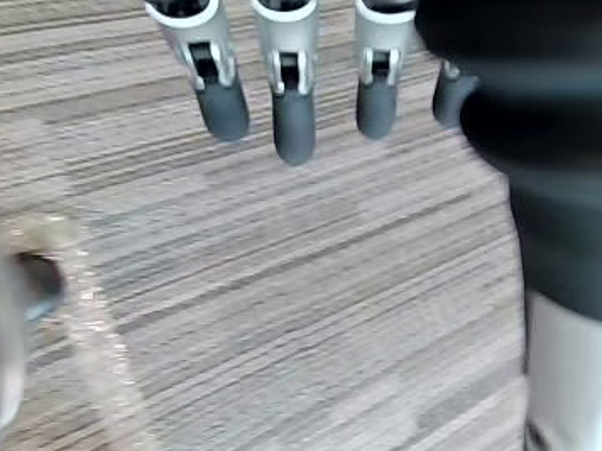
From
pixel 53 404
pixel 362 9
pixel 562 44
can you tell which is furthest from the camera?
pixel 53 404

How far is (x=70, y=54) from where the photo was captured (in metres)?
0.54

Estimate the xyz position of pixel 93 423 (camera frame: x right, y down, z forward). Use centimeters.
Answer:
(-20.0, 19.3, 51.5)

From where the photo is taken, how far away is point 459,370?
0.68 meters

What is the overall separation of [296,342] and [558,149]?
56.7 centimetres

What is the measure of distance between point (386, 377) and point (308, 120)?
53.7 centimetres

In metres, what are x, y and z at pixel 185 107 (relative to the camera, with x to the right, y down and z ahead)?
(-0.125, -0.131, 0.580)

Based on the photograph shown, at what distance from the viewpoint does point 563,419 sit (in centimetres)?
6.2

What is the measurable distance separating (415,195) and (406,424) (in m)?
0.30

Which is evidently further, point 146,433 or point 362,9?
point 146,433

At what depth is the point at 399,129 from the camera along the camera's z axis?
2.251 feet

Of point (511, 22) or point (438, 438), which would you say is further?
point (438, 438)

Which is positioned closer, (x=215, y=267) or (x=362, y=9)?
(x=362, y=9)

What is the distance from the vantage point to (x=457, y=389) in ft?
2.20

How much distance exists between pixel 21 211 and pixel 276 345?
0.949 ft

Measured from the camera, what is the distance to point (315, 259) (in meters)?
0.62

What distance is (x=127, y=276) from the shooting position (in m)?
0.54

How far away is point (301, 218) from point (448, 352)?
275mm

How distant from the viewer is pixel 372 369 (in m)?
0.63

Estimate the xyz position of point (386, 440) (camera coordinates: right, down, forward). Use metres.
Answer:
(0.108, 0.268, 0.624)

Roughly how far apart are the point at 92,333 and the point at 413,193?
0.42m

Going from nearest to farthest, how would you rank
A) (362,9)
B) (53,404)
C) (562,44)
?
(562,44)
(362,9)
(53,404)

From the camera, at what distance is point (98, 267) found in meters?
0.53
